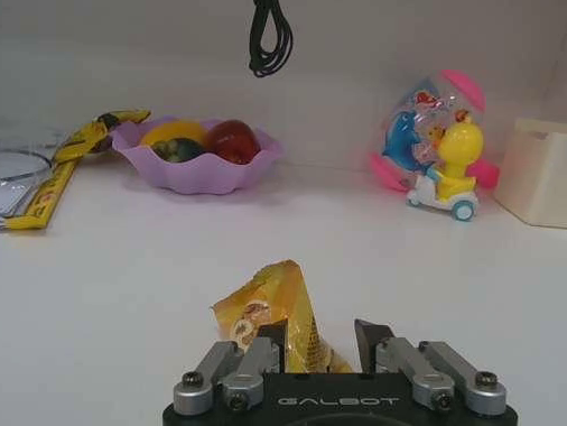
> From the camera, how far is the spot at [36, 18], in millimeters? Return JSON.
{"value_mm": 607}
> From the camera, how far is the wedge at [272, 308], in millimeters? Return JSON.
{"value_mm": 237}
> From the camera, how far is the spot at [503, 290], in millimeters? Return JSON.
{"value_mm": 382}
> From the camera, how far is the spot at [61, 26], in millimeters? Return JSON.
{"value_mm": 612}
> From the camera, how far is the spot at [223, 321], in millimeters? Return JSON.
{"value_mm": 269}
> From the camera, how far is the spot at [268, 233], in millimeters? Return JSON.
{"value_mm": 449}
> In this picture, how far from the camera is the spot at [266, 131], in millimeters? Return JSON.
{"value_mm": 683}
